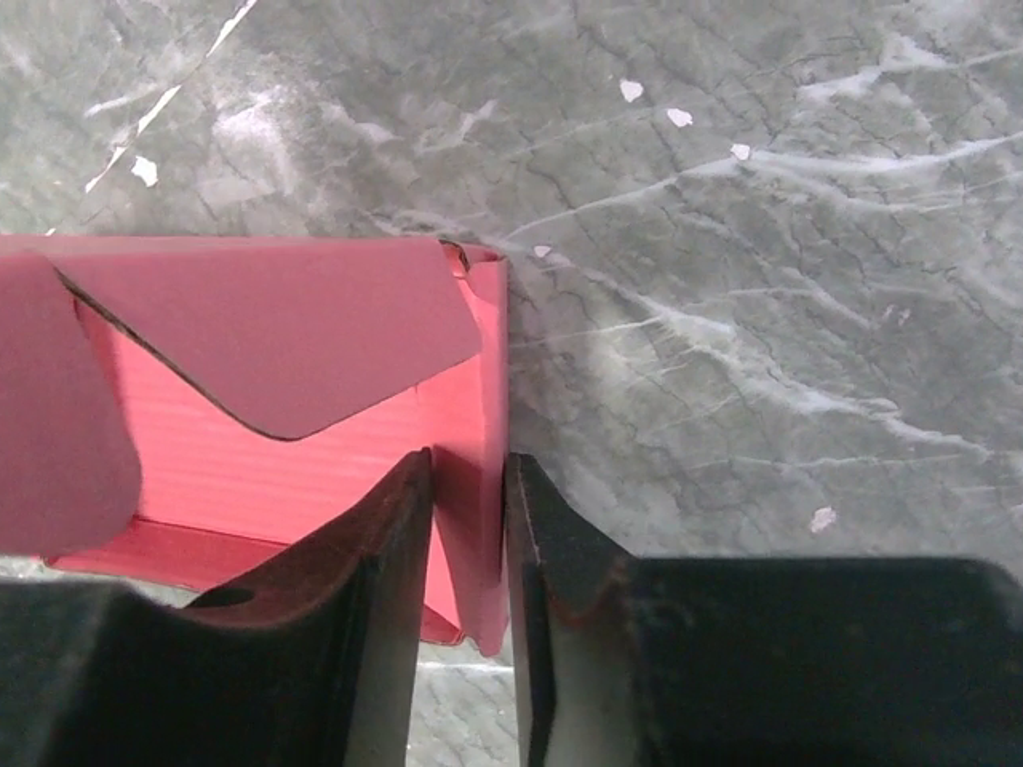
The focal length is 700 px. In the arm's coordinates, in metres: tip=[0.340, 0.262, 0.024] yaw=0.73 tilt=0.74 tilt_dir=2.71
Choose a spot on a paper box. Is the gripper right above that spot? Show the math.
Paper box: pixel (19, 384)
Going straight down, the gripper lands at: (470, 467)
Gap right in the image ~ -0.019 m
Gap up in the image ~ 0.032 m
Image right, in the arm's axes = (cos(yaw), sin(yaw)) = (cos(0.73), sin(0.73)) = (0.745, 0.667)
Image up, in the arm's axes = (-sin(yaw), cos(yaw)) = (-0.667, 0.745)
Move = gap right * image right + gap up * image up = -0.019 * (0.745, 0.667) + 0.032 * (-0.667, 0.745) = (-0.035, 0.011) m
Target = tip + move = (0.340, 0.262) + (-0.035, 0.011) = (0.305, 0.273) m
Distance to move = sqrt((-0.035)**2 + 0.011**2) = 0.037 m
Lined up (within 0.02 m)? 0.037 >= 0.02, so no
